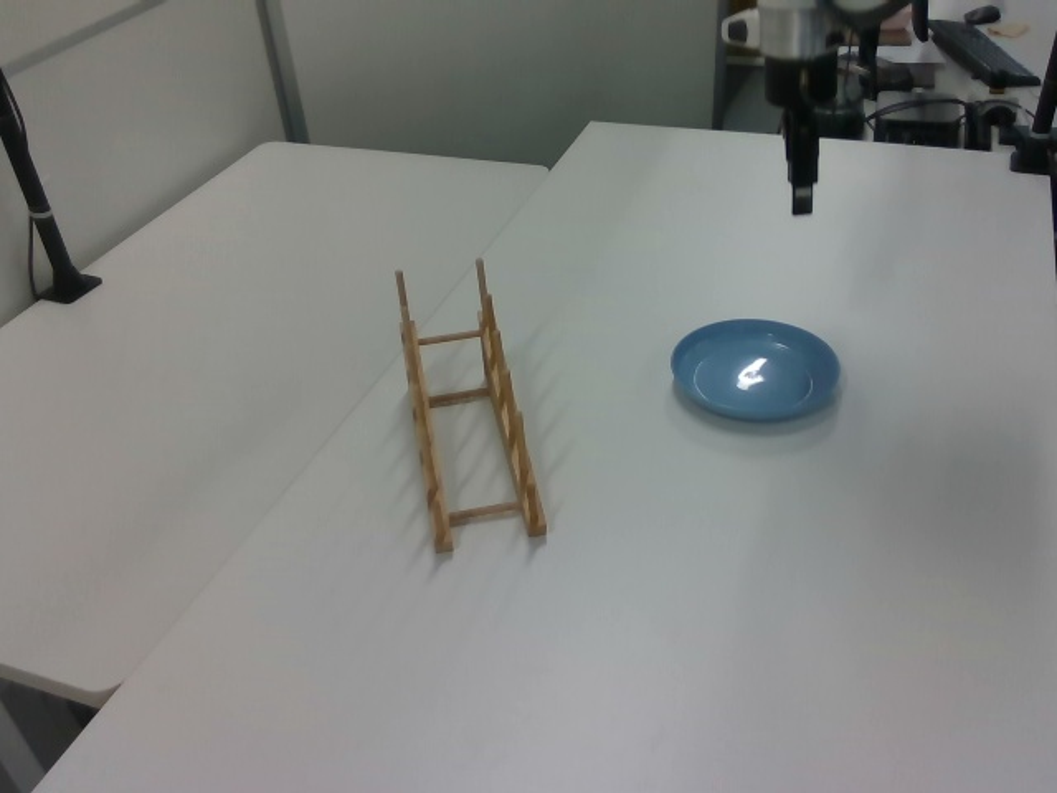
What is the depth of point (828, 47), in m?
1.02
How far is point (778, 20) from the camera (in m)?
1.01
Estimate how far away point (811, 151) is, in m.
1.05
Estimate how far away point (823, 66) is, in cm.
103.4
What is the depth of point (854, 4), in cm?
88.3
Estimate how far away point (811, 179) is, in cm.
106.3
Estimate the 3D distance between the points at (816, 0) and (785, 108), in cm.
15.5
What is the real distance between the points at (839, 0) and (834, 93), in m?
0.18
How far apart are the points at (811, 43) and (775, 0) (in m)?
0.06
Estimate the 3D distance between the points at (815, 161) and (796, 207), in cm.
6.8
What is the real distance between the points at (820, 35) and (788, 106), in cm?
7.9
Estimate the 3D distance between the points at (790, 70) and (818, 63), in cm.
3.0
